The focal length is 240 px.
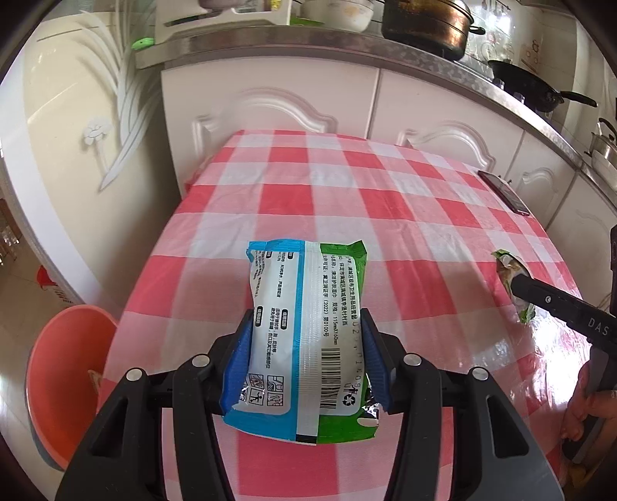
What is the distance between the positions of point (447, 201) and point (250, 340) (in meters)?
0.304

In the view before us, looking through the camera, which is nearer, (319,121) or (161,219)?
(319,121)

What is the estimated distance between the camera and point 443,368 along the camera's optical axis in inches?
5.29

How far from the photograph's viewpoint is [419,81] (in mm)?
316

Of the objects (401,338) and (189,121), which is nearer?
(401,338)

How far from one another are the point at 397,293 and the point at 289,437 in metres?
0.132

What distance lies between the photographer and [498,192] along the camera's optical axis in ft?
1.108

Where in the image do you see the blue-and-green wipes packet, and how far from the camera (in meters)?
[304, 339], 0.102 meters

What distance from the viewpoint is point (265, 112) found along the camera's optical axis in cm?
37.1

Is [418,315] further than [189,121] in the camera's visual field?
No

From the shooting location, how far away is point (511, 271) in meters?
0.146

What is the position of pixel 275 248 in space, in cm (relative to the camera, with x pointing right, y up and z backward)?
(-2.0, 0.4, -13.5)

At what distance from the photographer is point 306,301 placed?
114 mm

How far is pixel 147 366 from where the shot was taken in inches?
4.62

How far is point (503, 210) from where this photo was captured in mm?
299

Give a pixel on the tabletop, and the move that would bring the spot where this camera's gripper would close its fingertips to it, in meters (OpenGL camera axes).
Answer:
[346, 200], offset (0.040, 0.094, -0.122)

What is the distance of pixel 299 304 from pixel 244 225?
0.414ft

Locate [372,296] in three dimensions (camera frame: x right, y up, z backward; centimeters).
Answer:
(4.7, -3.1, -17.3)

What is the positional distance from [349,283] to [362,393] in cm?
5.7
